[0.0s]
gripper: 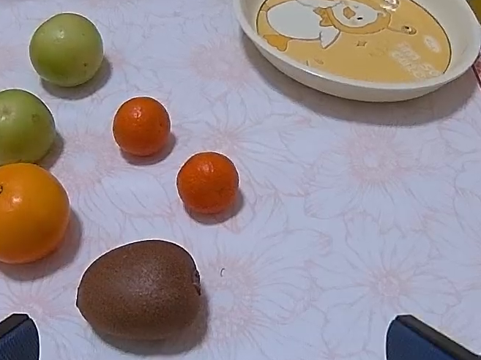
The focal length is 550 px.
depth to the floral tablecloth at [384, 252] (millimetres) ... 308
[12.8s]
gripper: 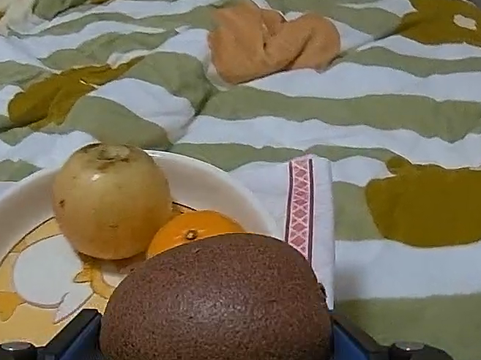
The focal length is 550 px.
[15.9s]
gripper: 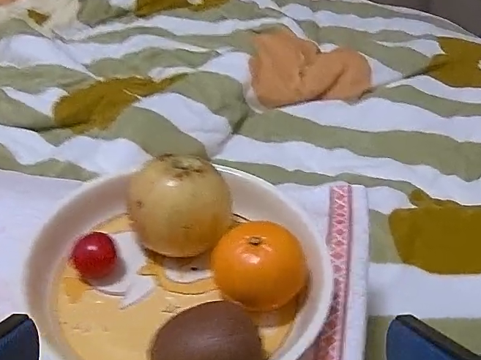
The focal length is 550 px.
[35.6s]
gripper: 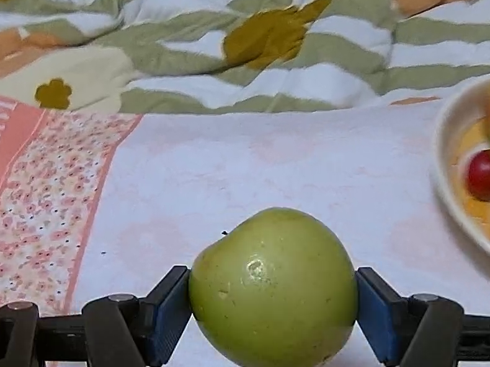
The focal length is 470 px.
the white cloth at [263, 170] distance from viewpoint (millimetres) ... 355
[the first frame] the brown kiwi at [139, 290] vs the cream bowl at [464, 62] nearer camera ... brown kiwi
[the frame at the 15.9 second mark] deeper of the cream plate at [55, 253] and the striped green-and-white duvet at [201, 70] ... striped green-and-white duvet
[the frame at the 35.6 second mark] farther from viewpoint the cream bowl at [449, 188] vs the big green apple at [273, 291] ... cream bowl
